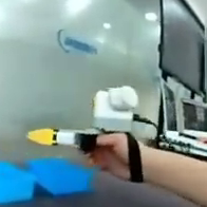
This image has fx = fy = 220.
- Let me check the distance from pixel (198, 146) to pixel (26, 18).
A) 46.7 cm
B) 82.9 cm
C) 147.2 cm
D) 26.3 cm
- B)
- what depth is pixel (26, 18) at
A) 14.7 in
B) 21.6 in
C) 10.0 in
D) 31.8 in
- D)
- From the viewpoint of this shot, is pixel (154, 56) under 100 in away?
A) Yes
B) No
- A)
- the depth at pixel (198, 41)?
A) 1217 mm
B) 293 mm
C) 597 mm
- A)
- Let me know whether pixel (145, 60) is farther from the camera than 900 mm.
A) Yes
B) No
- A)
